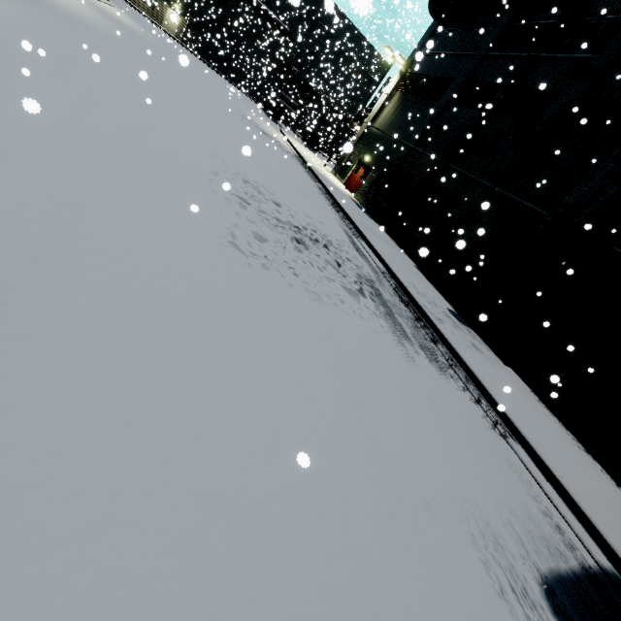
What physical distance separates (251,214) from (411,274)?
27.9 ft

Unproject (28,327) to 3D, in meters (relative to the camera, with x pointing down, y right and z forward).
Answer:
(0.13, -2.11, 2.32)

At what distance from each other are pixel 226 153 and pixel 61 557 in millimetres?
11029

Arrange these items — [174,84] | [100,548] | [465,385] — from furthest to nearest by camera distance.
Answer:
[174,84], [465,385], [100,548]

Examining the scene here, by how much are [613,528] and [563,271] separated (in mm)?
8482

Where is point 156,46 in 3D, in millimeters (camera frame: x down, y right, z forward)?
(-18322, -10657, 21516)

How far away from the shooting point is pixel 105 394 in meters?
2.29

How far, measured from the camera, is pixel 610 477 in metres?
8.35

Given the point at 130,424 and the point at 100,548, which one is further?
the point at 130,424

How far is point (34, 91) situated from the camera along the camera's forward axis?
17.2 ft

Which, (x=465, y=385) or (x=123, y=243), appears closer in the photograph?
(x=123, y=243)

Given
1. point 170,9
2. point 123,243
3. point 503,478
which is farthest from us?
point 170,9

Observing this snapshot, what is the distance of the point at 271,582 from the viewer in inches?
80.7

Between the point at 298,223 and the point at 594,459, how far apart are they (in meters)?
10.8

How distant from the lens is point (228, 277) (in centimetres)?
455

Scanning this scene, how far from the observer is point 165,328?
311cm

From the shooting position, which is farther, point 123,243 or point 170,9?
point 170,9

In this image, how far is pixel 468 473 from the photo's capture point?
458cm

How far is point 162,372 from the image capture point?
2721mm

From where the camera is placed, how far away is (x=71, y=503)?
1.75 m

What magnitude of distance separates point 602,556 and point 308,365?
5.85 meters

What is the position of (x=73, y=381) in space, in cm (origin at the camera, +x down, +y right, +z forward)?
(51, -171, 223)

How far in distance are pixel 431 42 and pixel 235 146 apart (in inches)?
301
